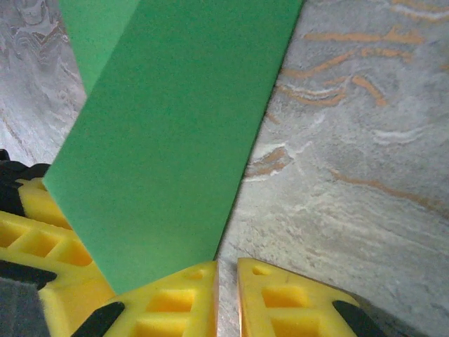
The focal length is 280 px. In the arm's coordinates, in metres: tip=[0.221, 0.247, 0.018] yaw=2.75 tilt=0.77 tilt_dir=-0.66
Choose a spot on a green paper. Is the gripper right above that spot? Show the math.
Green paper: pixel (144, 175)
Going straight down, the gripper lands at: (236, 266)
Gap right in the picture ≈ -0.022 m
Gap up in the picture ≈ 0.034 m
Picture right, in the arm's axes = (cos(yaw), sin(yaw)) = (cos(2.75), sin(2.75)) = (-0.924, 0.382)
Picture up, in the arm's axes = (-sin(yaw), cos(yaw)) = (-0.382, -0.924)
Move = gap right × picture right + gap up × picture up = -0.022 × (-0.924, 0.382) + 0.034 × (-0.382, -0.924) = (0.007, -0.040) m
Goal = tip + move = (0.221, 0.247) + (0.007, -0.040) = (0.228, 0.207) m
Distance to move = √(0.007² + (-0.040)²) = 0.041 m
Lined up (within 0.02 m)? 0.041 ≥ 0.02, so no
